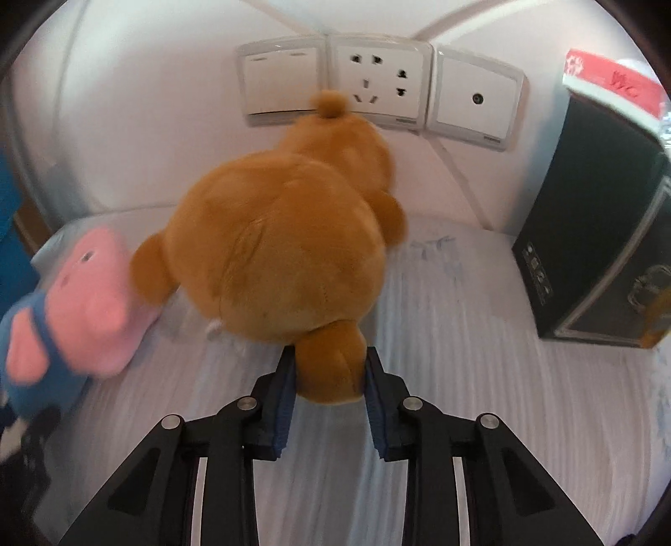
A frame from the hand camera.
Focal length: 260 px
The distance from the camera to pixel 544,358 is 5.8 in.
The camera is separated from pixel 176,315 by 7.2 in.
When pixel 382,354 and pixel 391,125 are compared by camera distance, the farther is pixel 391,125.
Of pixel 391,372 and pixel 155,109, the shallower in depth is pixel 391,372.
The actual distance between pixel 544,358 and pixel 391,372 is close to 5.2 in.
Looking through the camera, pixel 298,371 is about 4.0 in away.
